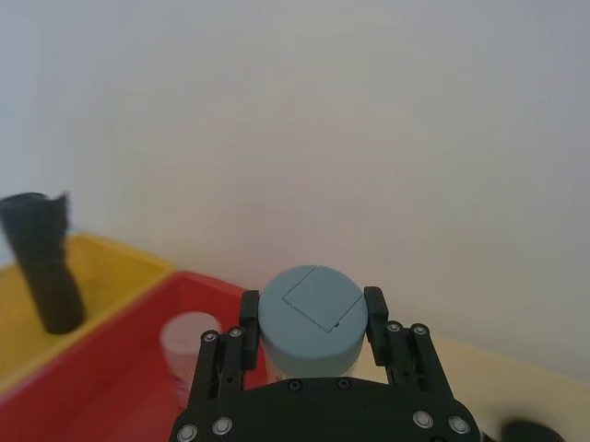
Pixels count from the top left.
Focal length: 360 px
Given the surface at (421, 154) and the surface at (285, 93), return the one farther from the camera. the surface at (285, 93)
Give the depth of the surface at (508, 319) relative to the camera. 12.0 inches
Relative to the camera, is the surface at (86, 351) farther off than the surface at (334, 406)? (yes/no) yes
